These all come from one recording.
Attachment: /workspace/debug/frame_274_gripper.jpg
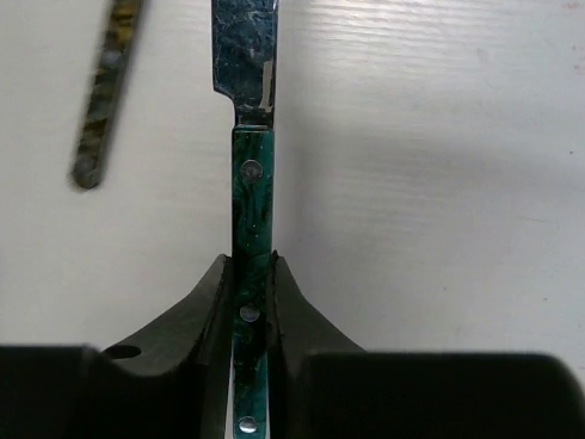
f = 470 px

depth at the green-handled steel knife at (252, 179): 5.2 inches
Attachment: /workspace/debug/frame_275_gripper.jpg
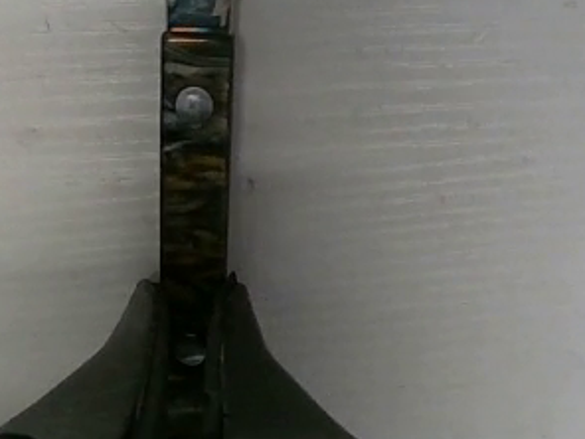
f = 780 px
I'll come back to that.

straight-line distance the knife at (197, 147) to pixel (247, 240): 0.8 inches
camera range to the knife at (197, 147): 5.3 inches
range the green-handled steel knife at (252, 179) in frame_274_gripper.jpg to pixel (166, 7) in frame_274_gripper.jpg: 3.7 inches
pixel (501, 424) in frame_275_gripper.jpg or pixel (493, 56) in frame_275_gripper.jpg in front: Pixel (493, 56) in frame_275_gripper.jpg
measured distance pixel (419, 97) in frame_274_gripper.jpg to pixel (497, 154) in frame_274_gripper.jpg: 1.5 inches
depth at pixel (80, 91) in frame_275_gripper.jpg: 5.3 inches
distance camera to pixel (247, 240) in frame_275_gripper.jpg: 5.7 inches
